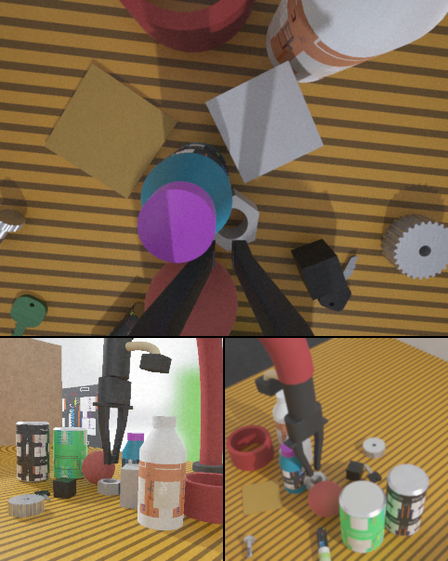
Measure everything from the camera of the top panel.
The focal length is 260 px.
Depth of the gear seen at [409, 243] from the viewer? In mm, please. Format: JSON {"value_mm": 203}
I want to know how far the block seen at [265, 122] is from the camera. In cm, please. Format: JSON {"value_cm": 14.3}
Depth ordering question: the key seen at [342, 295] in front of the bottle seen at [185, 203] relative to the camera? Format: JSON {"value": false}
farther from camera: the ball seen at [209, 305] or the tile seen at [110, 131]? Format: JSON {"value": "tile"}
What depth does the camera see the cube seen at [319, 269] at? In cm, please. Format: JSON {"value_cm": 19.3}
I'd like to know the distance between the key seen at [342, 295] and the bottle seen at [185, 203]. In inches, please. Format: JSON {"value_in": 7.8}
